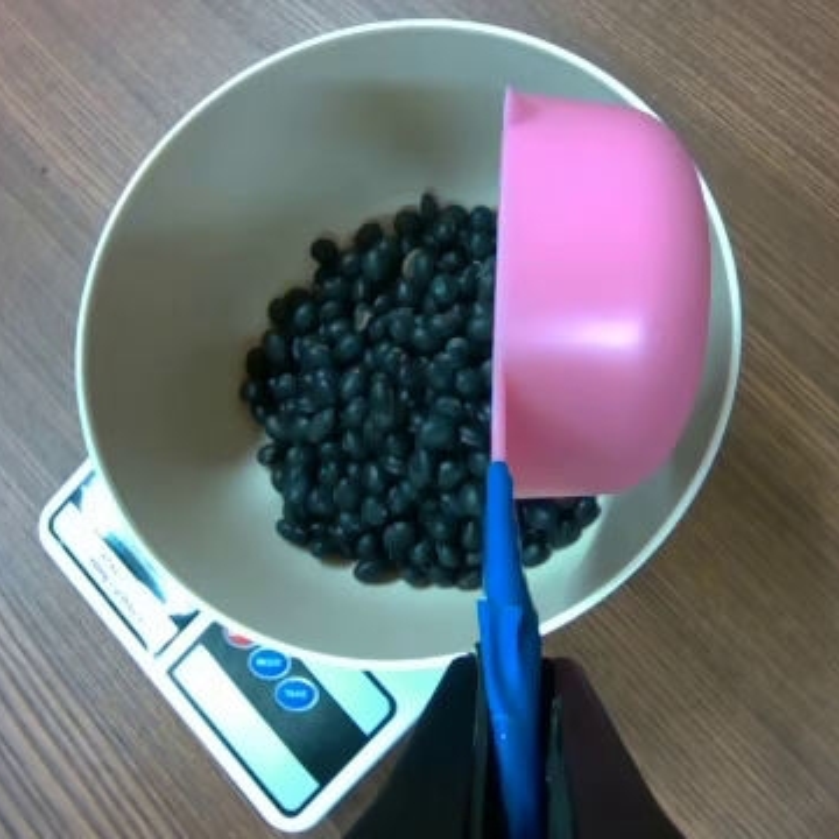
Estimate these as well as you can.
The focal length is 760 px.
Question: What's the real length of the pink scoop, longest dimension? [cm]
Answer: approx. 7.1 cm

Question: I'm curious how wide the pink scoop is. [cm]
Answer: approx. 3.7 cm

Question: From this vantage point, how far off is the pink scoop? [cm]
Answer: approx. 12.4 cm

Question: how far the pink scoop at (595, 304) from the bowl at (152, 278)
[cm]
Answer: approx. 14.6 cm

